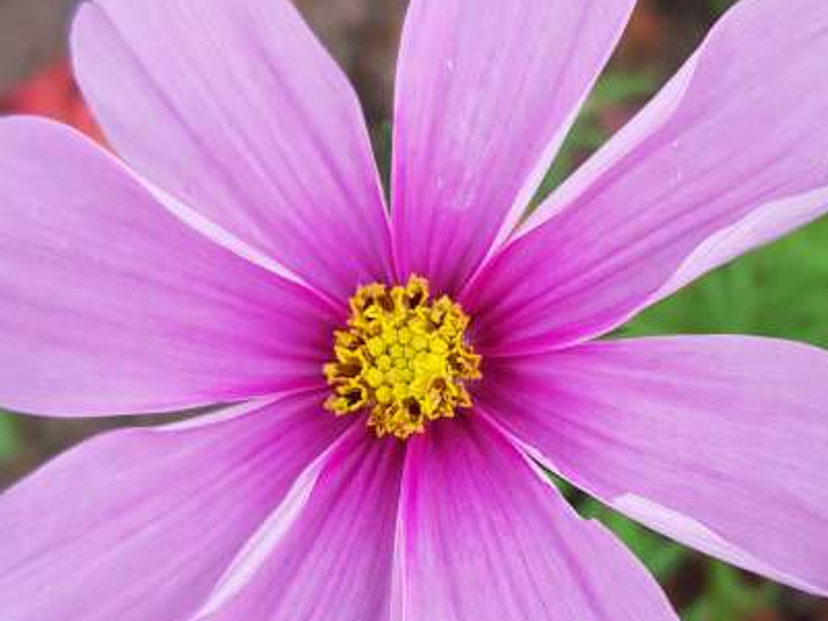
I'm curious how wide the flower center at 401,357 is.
Just about 1 cm.
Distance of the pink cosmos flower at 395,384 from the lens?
Close to 15 cm.
